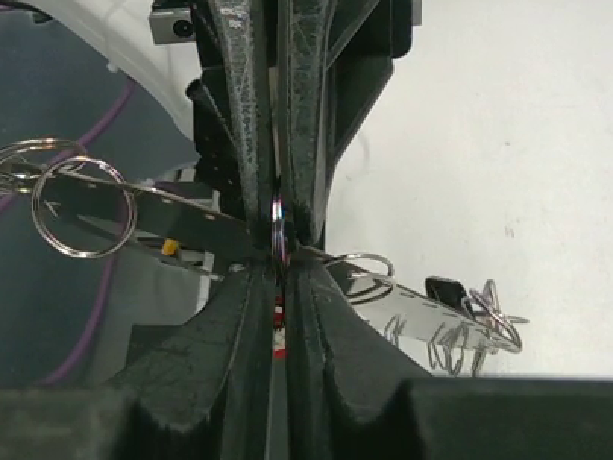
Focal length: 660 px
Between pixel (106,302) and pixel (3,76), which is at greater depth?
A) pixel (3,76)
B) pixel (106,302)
A
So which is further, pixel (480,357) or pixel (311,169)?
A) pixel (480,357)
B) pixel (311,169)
A
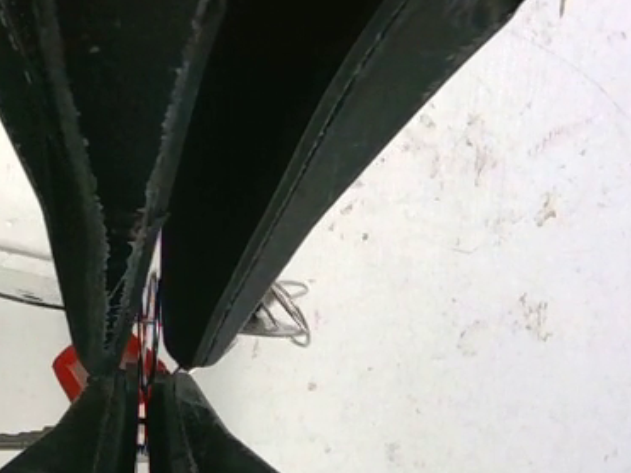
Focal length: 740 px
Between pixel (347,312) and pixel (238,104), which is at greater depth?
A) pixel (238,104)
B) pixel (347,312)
B
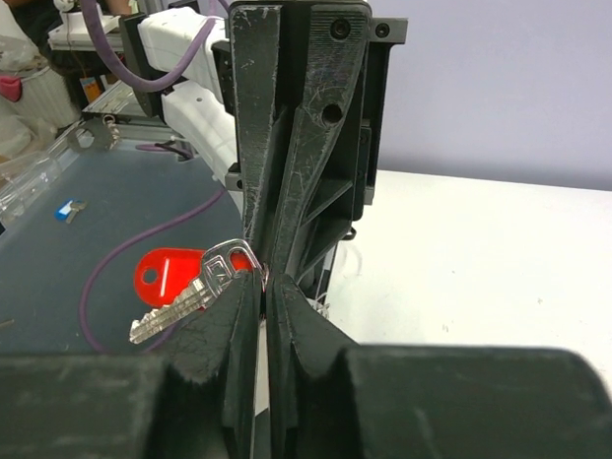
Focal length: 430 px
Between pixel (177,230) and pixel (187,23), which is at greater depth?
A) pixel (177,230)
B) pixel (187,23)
A
